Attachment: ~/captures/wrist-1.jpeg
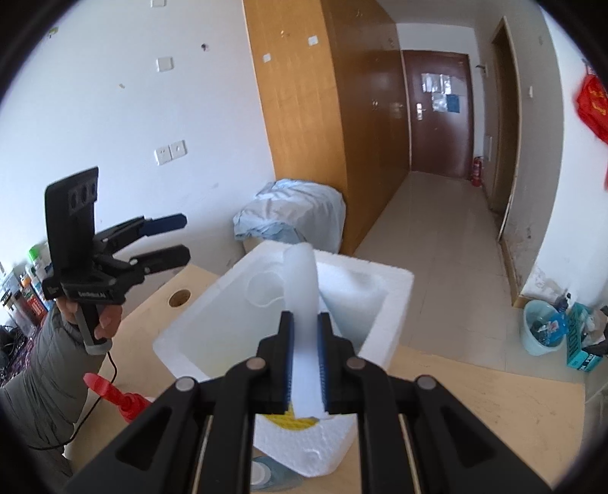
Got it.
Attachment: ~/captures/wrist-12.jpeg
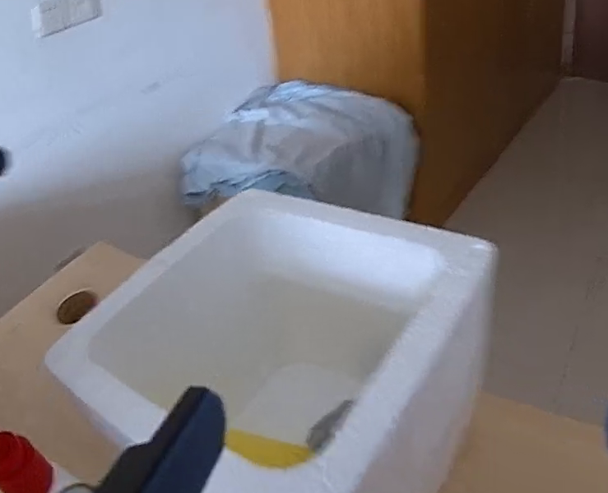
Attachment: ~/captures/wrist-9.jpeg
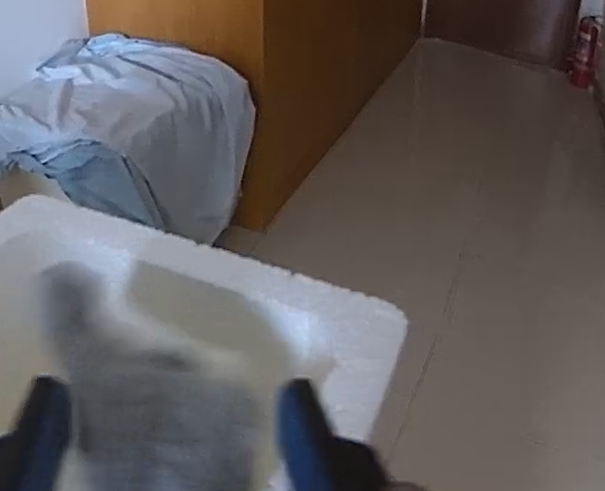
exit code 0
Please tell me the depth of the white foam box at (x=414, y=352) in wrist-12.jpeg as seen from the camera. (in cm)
20.1
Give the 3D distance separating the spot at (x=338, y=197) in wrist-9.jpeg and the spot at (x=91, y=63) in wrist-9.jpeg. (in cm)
93.8
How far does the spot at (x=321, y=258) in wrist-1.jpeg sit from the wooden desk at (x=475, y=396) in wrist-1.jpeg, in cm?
27.7
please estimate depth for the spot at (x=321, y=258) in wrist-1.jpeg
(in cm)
23.2
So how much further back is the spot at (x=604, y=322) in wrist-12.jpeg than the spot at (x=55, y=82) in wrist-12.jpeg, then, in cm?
20.2
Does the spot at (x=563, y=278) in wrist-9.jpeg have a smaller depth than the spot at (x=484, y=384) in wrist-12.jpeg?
No.
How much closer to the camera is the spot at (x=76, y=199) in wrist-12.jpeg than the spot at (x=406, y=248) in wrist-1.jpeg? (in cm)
44.3
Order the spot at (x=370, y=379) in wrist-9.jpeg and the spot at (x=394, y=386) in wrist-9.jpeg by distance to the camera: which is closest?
spot at (x=370, y=379) in wrist-9.jpeg
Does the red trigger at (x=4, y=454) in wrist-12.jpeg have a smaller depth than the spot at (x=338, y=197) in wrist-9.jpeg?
Yes.
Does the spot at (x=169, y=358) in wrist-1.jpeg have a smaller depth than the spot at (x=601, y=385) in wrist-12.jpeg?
Yes.
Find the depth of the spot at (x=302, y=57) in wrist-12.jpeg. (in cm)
166.8
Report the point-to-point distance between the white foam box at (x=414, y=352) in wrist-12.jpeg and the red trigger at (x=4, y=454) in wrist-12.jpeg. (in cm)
18.2
